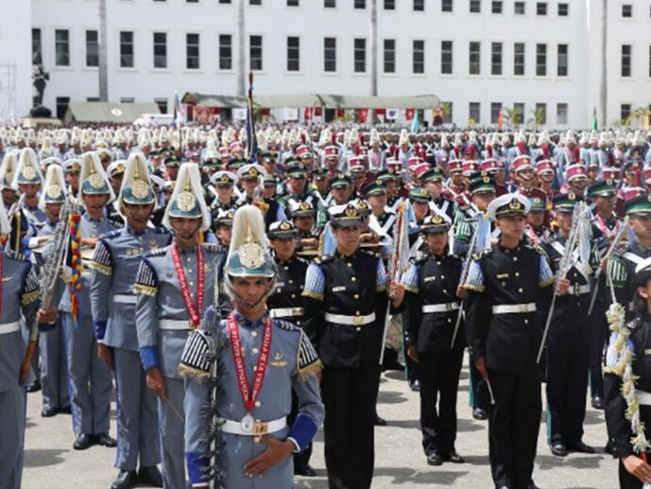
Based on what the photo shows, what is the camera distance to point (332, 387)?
8.94 meters

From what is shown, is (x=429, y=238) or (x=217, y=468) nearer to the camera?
(x=217, y=468)

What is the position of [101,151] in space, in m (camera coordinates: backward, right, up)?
(-16.88, -2.75, 1.14)

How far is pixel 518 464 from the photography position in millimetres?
9091

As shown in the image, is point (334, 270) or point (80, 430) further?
point (80, 430)

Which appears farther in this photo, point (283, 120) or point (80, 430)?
point (283, 120)

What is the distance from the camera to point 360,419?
29.0 ft

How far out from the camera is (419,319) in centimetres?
1020

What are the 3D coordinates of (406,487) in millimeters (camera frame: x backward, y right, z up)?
(-9421, 561, -1678)

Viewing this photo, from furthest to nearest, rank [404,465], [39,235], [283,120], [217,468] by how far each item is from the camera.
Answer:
[283,120] → [39,235] → [404,465] → [217,468]

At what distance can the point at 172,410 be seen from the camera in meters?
8.44

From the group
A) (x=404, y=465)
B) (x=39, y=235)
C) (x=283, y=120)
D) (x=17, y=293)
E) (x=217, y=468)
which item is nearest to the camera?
(x=217, y=468)

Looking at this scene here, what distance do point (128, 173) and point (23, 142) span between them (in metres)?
23.9

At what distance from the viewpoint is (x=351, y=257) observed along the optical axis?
9.04 meters

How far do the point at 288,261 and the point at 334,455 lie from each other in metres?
1.55

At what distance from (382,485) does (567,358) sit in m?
2.14

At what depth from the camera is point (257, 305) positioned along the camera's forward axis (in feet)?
19.8

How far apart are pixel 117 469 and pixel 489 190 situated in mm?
4986

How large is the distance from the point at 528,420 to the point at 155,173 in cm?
1042

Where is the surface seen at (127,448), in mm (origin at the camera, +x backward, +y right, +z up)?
(-9409, -1361, -1400)

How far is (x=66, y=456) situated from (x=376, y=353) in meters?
2.91

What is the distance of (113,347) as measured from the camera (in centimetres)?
948

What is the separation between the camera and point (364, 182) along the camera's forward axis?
20223 millimetres
